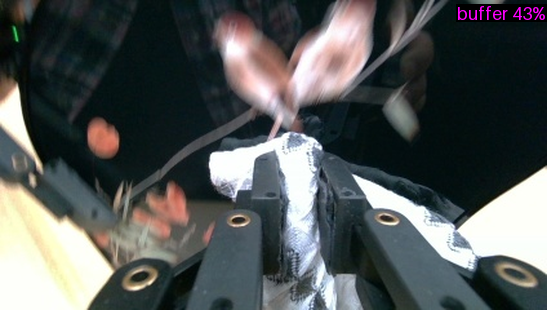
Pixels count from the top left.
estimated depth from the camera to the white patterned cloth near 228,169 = 9.7 cm
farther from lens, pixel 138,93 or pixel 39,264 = pixel 39,264
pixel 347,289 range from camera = 8.7 cm
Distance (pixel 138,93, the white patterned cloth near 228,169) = 5.3 cm
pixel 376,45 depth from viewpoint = 9.0 cm
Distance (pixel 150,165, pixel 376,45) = 10.6 cm
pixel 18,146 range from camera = 12.4 cm
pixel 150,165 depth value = 12.9 cm
